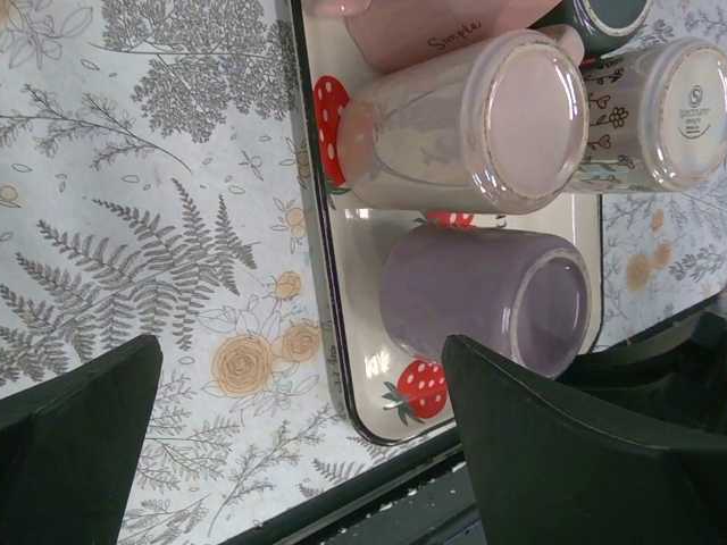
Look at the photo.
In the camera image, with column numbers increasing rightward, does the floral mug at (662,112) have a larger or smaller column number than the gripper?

larger

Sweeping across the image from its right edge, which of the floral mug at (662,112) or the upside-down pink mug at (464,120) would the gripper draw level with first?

the floral mug

